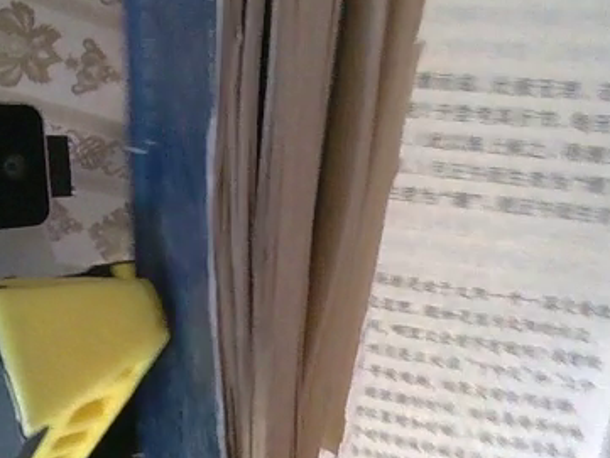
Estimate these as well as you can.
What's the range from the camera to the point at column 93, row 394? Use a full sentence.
Measured from the camera, the point at column 93, row 394 is 144 millimetres away.
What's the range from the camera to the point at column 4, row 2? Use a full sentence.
The point at column 4, row 2 sits 522 millimetres from the camera.
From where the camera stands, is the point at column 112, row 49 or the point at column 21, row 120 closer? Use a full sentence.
The nearer to the camera, of the point at column 112, row 49 and the point at column 21, row 120, is the point at column 21, row 120.
